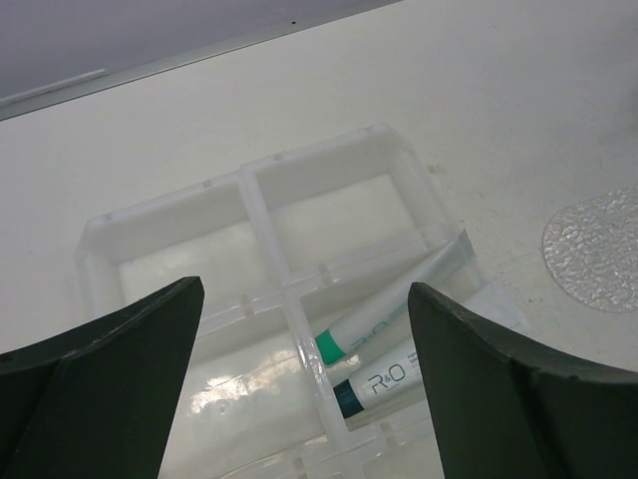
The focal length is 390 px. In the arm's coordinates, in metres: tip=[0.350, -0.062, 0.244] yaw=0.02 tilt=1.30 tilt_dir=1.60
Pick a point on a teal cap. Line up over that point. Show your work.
Teal cap: pixel (331, 351)
Going straight down, the gripper lands at: (315, 350)
Error right in the image ≈ 0.012 m
Error up in the image ≈ 0.006 m
Image right, in the arm's axes = (cos(yaw), sin(yaw)) = (cos(0.02), sin(0.02)) = (1.000, 0.020)
Image up, in the arm's axes = (-sin(yaw), cos(yaw)) = (-0.020, 1.000)
Move = error right × image right + error up × image up = 0.012 × (1.000, 0.020) + 0.006 × (-0.020, 1.000) = (0.012, 0.006) m
Goal = tip + move = (0.350, -0.062) + (0.012, 0.006) = (0.362, -0.056) m
Length of the move = √(0.012² + 0.006²) = 0.013 m
Lined up before the move (within 0.02 m)? 0.013 < 0.02, so yes
